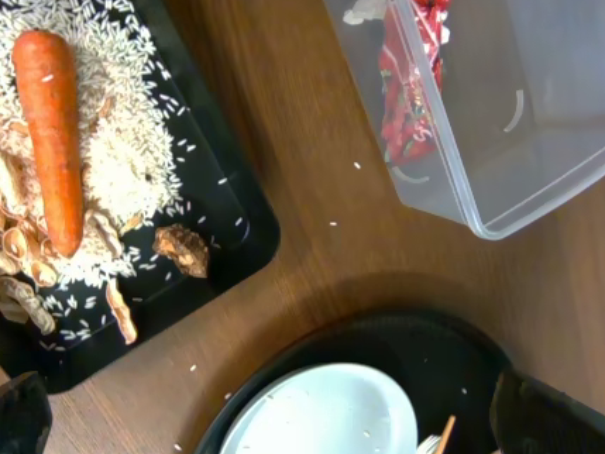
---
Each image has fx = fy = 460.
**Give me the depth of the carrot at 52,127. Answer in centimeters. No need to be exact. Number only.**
25

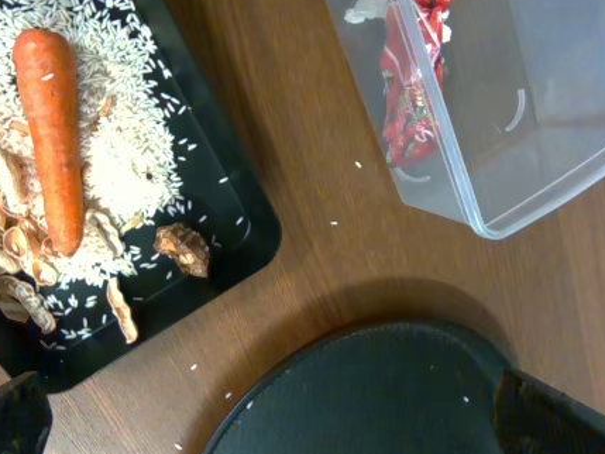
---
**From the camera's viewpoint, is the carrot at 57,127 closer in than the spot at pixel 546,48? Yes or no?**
yes

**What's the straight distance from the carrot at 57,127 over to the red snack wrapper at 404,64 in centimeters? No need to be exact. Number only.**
21

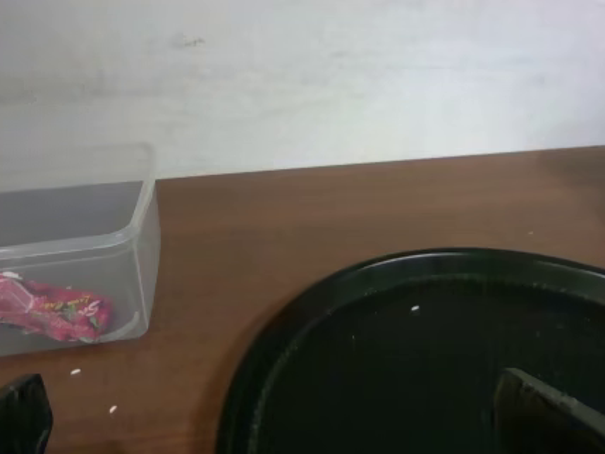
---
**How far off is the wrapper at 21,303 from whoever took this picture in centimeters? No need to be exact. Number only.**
30

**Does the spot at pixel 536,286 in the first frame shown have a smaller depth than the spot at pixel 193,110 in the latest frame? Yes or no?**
yes

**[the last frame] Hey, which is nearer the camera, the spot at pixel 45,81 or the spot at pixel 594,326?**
spot at pixel 594,326

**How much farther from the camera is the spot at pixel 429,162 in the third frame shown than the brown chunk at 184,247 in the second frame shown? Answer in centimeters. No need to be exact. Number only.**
33

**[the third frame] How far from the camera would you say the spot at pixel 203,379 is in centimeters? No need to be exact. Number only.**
31

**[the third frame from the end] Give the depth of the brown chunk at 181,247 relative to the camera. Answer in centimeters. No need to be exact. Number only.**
30

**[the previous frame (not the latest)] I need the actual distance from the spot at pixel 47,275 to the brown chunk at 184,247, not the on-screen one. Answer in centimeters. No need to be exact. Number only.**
9

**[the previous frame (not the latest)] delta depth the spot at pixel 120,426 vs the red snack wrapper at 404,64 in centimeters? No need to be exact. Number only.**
5

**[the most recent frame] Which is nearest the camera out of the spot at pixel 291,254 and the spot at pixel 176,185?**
spot at pixel 291,254

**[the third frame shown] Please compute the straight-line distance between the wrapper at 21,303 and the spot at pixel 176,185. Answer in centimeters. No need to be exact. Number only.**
31

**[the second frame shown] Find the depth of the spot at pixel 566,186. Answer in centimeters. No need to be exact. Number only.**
32

